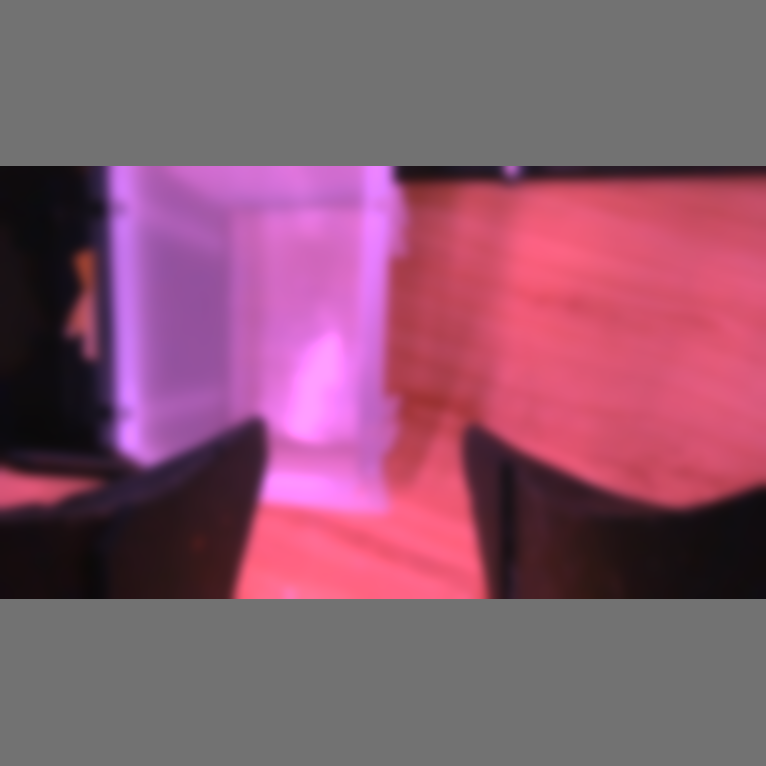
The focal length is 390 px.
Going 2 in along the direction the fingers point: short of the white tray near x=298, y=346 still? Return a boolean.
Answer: true
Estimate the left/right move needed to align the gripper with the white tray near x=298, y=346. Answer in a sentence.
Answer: Seen from the wrist camera, the white tray near x=298, y=346 is offset from the fingertips by 1.7 in to the left.
